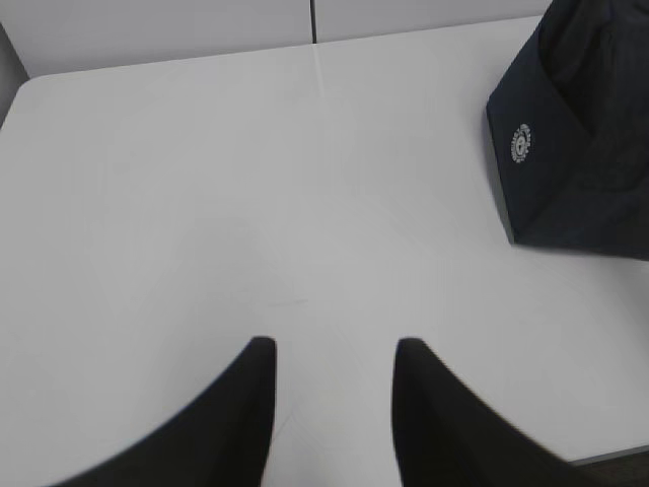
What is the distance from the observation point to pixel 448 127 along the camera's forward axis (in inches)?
22.17

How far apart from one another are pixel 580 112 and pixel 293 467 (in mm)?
312

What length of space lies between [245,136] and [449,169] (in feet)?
0.748

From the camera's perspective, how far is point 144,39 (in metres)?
0.683

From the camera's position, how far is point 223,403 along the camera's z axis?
8.4 centimetres

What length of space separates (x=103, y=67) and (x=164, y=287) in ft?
1.409

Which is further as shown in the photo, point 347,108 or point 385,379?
point 347,108

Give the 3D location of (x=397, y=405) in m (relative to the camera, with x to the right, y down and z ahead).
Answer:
(0.016, 0.040, 0.111)

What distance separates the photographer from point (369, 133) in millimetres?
561

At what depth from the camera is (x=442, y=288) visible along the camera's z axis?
41.2 cm

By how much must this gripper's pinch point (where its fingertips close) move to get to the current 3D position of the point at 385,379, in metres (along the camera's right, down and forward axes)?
(0.042, 0.075, 0.240)

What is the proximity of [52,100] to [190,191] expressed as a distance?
26.7 centimetres

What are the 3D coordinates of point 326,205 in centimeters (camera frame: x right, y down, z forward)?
(0.2, -2.0, 48.5)

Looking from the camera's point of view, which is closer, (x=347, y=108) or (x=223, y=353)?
(x=223, y=353)

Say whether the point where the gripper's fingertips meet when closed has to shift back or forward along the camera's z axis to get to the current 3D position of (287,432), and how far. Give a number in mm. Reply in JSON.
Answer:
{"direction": "forward", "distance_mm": 218}

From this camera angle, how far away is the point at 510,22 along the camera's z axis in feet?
2.378

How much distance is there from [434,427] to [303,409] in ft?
0.918

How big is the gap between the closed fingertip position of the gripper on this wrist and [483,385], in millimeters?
271

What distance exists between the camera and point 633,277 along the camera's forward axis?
0.413 m

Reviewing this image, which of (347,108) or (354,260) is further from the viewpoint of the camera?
(347,108)

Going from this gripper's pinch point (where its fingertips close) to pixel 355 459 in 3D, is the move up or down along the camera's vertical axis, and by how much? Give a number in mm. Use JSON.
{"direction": "down", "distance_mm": 115}

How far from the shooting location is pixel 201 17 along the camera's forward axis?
2.220 ft

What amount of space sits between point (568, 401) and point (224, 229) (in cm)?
31.1

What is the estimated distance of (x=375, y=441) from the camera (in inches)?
13.05

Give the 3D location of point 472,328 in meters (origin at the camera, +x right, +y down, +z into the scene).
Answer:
(0.114, 0.079, 0.386)
